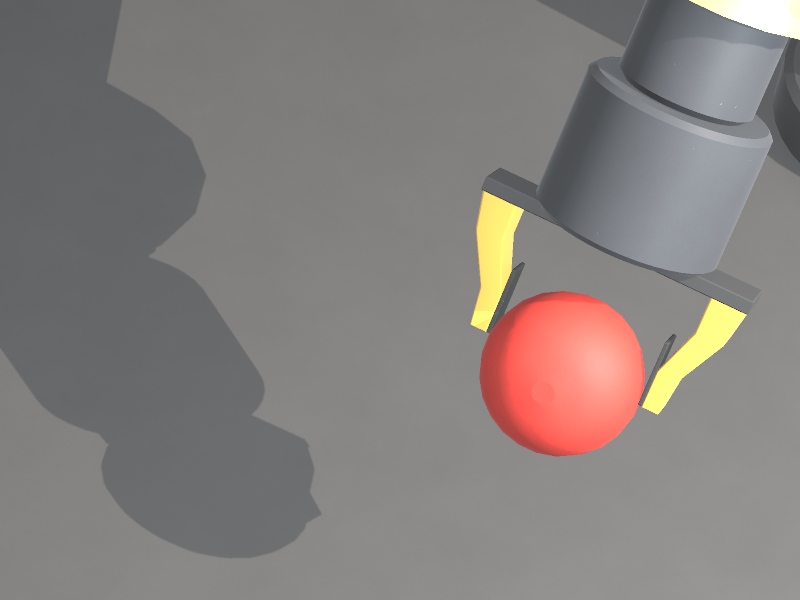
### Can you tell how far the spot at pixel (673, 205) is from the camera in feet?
3.6 ft

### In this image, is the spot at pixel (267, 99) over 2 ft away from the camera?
yes

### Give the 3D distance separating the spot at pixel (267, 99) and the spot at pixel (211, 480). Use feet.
0.8 ft

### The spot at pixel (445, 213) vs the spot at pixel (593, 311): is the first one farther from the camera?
yes

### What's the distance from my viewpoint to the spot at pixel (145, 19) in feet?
4.9 ft

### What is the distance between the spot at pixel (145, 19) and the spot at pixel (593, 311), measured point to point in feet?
1.5 ft

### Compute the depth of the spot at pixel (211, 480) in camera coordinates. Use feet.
4.3 ft

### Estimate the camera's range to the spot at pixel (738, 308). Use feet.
3.7 ft

